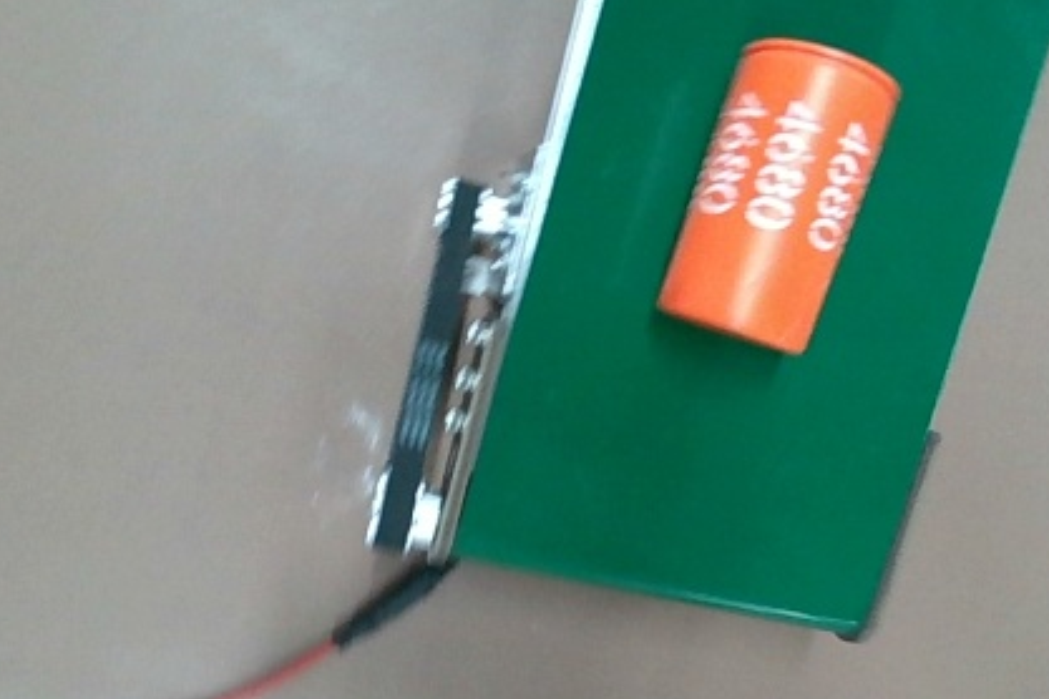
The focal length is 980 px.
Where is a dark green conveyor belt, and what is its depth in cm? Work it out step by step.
Position in the image: (801, 448)
Endpoints: (547, 126), (982, 260)
Span in pixels = √((982 - 547)² + (260 - 126)²) = 455 px
Physical span ≈ 15.1 cm
Depth = focal length · physical span / span in pixels = 980 · 15.1 / 455 = 32.5 cm
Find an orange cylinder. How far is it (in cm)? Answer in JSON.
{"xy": [776, 194], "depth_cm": 28.0}
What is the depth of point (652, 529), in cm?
32.6
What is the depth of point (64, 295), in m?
0.345
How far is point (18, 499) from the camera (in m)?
0.355
